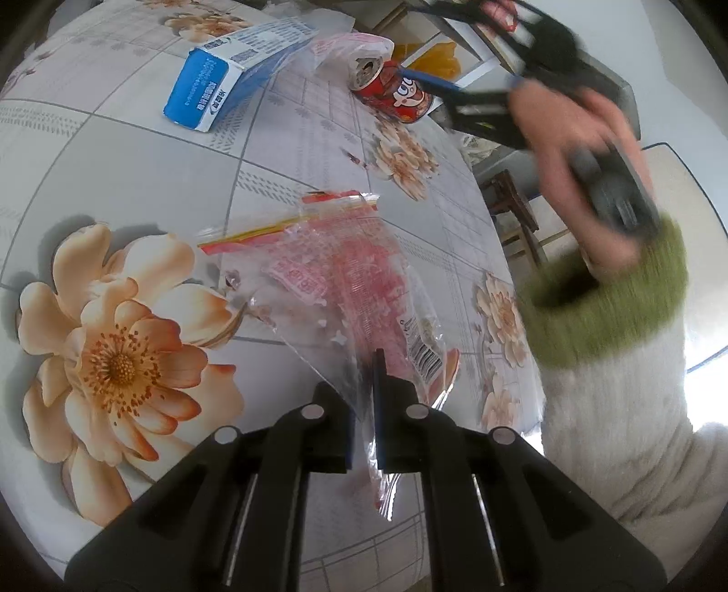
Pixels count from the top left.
Q: Is the surface at (494,455) nearer the camera than the can at (395,95) is? (yes/no)
A: Yes.
Q: What's the camera depth reading for the surface at (483,192)?
A: 1.587 meters.
Q: What distance is the surface at (445,63) from the camera at?
A: 1.212 meters.
Q: the depth at the surface at (442,242)?
A: 0.257 meters.
Q: What's the depth of the surface at (265,283) in this frame?
A: 0.117 meters.
Q: Which of the surface at (149,152) and the surface at (400,448) is at the front, depth-wise?
A: The surface at (400,448).
